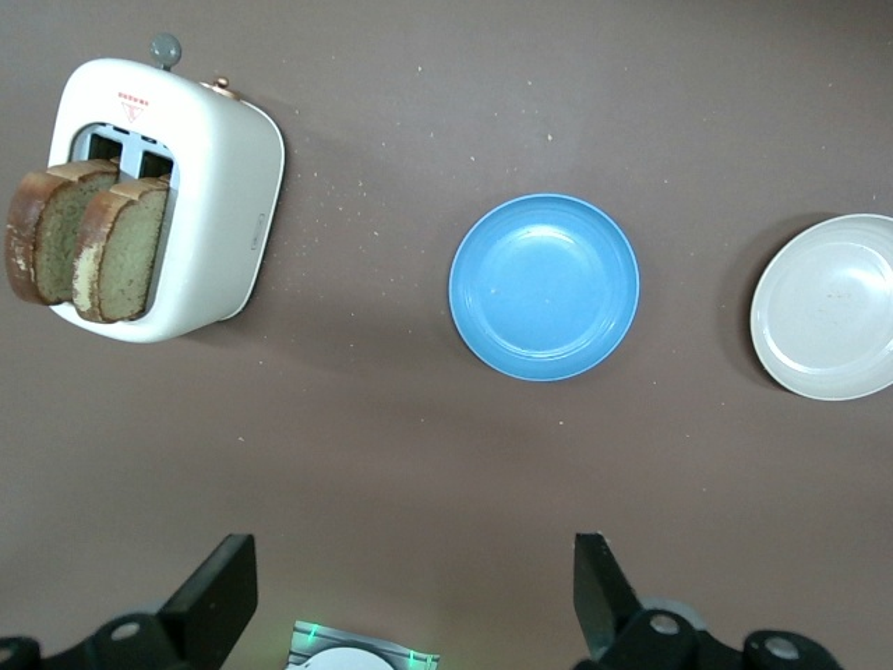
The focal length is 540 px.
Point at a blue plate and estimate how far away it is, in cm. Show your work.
Position in the image: (544, 286)
Edges: (476, 355), (612, 220)
Span in the image = √((612 - 476)² + (355 - 220)²) = 192 px
Real span ≈ 19.9 cm
Depth = focal length · real span / span in the image = 540 · 19.9 / 192 = 56.0 cm
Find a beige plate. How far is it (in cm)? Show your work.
Position in the image: (826, 309)
Edges: (821, 222), (821, 399)
Span in the image = 399 - 222 = 177 px
Real span ≈ 19.3 cm
Depth = focal length · real span / span in the image = 540 · 19.3 / 177 = 58.9 cm
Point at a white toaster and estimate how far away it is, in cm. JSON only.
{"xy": [225, 168], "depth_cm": 44.2}
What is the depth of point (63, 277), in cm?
40.5
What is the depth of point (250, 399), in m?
0.64
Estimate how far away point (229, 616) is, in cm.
13.3
